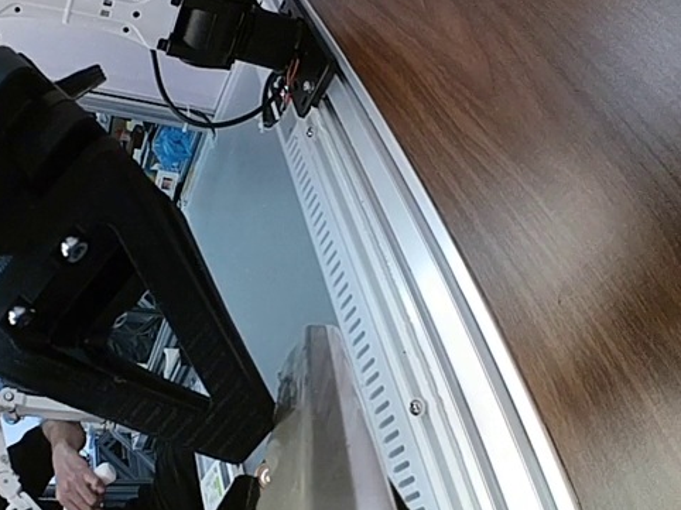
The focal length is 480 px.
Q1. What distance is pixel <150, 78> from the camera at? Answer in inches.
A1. About 26.3 in.

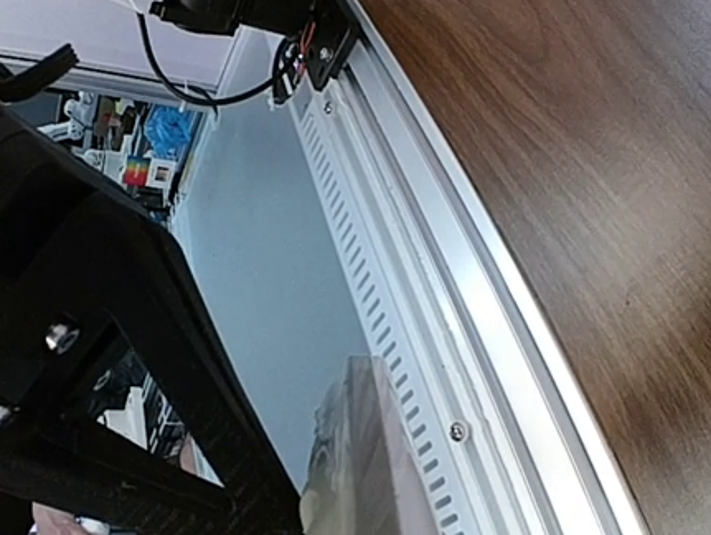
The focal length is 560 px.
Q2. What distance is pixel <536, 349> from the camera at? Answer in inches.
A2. About 9.7 in.

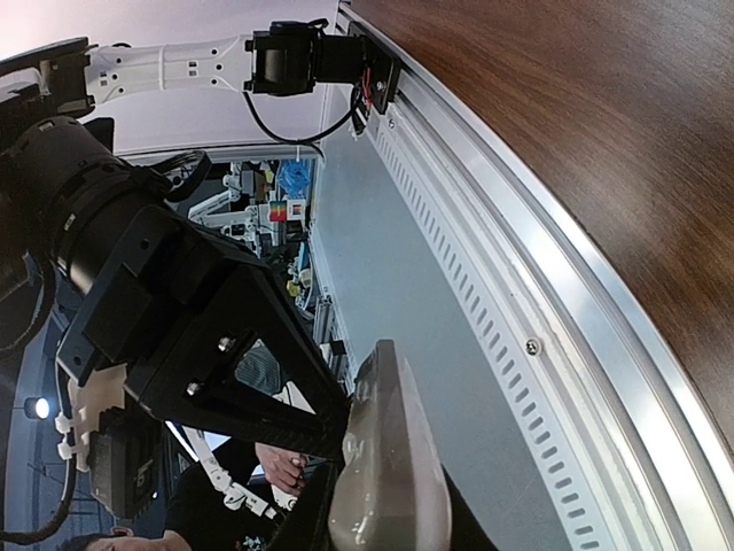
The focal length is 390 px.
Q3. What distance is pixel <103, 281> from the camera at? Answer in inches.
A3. About 3.8 in.

